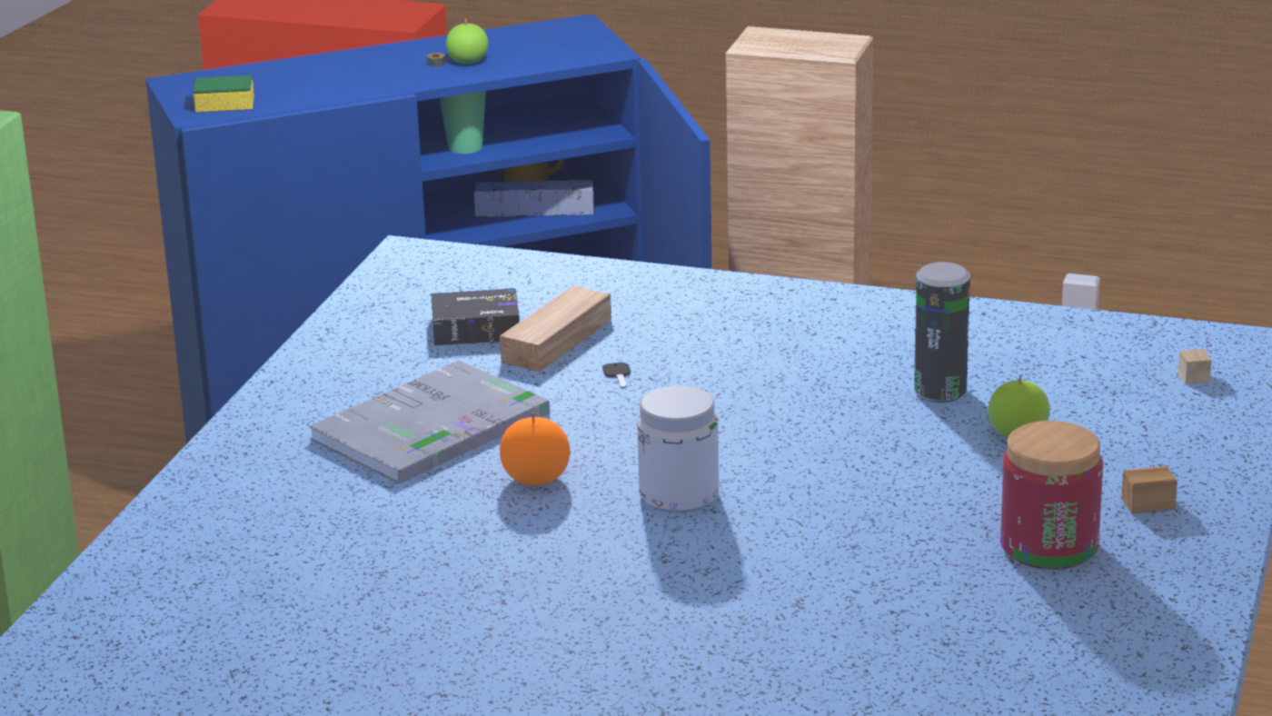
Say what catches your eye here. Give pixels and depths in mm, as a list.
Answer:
- block (1194, 366): 2770 mm
- box (473, 315): 2899 mm

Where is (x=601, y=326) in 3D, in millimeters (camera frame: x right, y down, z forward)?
(-36, -33, 2934)

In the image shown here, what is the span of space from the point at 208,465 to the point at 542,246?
79.86 inches

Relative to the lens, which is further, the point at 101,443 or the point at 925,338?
the point at 101,443

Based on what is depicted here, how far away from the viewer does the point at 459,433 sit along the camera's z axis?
2692 mm

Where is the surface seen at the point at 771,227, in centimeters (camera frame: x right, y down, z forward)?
(20.6, -19.8, 417.6)

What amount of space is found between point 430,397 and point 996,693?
73.8 cm

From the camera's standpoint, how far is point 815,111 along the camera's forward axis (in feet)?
13.36

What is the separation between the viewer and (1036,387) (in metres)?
2.67

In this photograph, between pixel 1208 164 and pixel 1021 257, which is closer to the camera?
pixel 1021 257

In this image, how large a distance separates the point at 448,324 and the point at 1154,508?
2.560 feet

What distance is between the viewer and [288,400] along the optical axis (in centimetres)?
279.9

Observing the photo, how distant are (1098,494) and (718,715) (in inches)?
16.69

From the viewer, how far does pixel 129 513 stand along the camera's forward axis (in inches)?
102.18

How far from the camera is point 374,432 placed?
2.70m

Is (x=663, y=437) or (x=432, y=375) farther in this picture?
(x=432, y=375)

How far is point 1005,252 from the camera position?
528.3cm

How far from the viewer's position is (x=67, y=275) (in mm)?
5300
